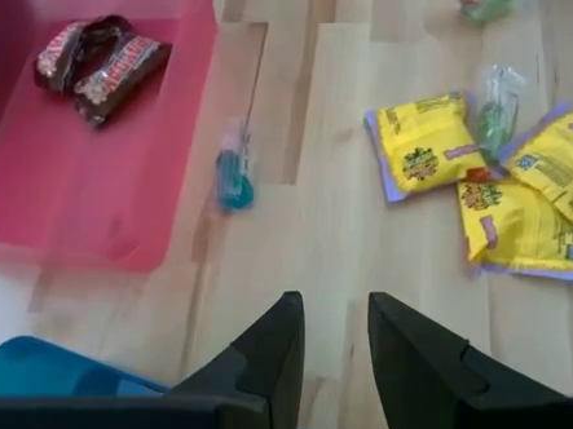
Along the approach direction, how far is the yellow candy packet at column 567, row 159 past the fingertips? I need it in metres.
I'd say 0.172 metres.
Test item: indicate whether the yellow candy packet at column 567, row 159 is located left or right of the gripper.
I'd say right.
